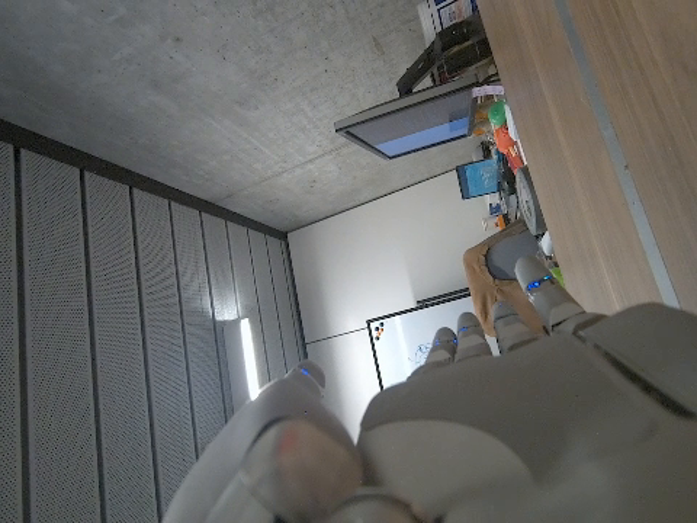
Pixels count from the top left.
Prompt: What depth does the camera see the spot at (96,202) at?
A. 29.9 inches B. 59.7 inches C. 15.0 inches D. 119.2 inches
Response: B.

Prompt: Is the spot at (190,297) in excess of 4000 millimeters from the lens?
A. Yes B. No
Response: B.

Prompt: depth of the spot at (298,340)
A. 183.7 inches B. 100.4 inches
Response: B.

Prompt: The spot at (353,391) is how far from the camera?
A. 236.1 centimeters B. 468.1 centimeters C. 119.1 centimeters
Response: A.

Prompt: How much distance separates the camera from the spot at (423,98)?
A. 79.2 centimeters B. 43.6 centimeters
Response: A.

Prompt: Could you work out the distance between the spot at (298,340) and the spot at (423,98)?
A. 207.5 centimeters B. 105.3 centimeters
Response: A.

